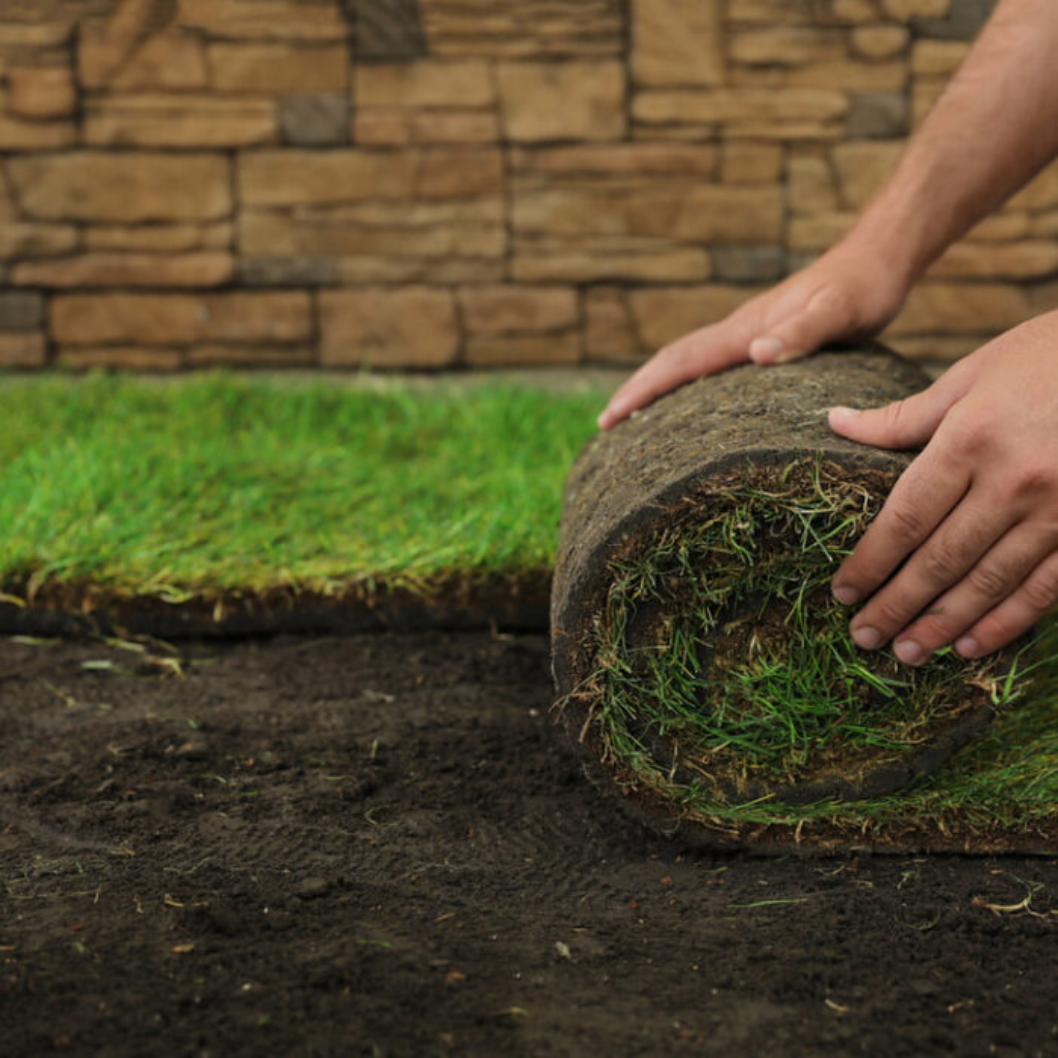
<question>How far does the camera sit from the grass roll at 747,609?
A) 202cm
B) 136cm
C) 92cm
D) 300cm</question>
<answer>C</answer>
